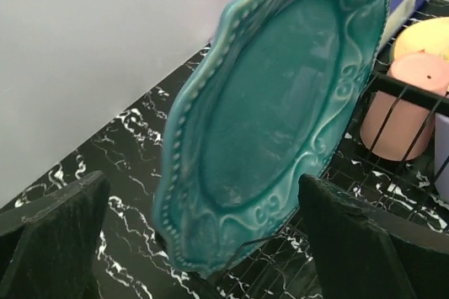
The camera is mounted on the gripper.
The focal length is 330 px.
Is the pink cup at column 424, row 71 on the right-hand or left-hand side of the teal plate at column 260, row 114 in this picture? Format: JSON
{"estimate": "right"}

The teal plate at column 260, row 114 stays put while the pink cup at column 424, row 71 is moved to it. Is that move closer to the camera or farther from the camera? Format: JSON
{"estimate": "closer"}

